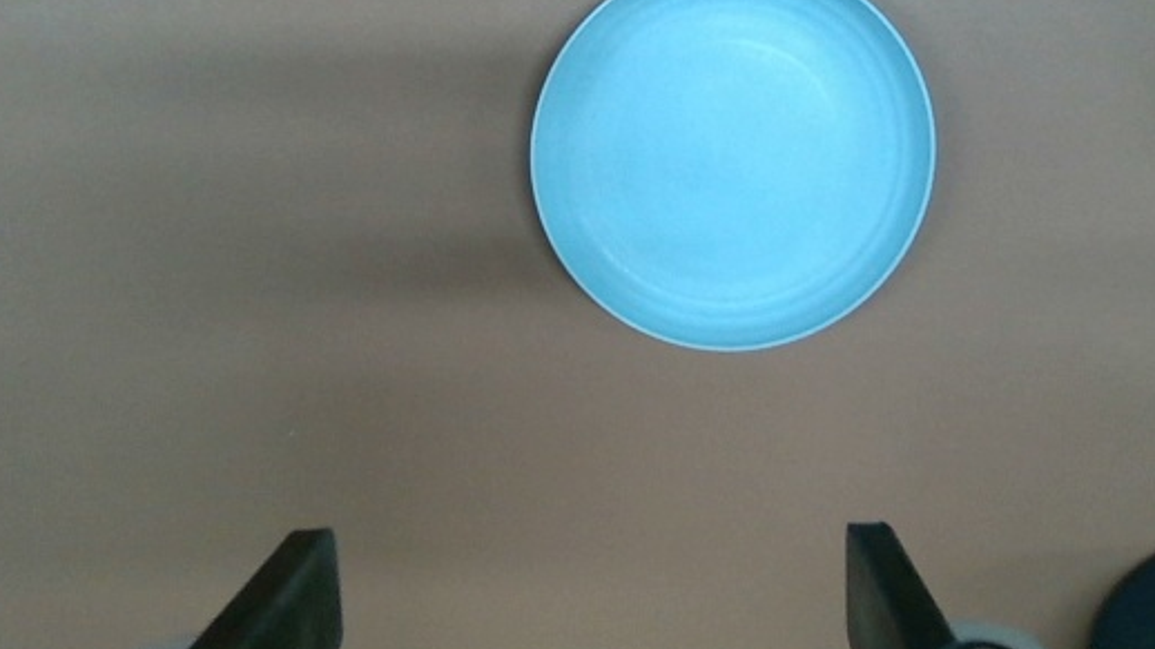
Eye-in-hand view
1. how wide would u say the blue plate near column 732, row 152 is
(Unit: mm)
203mm
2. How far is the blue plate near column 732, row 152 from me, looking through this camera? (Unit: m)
0.446m
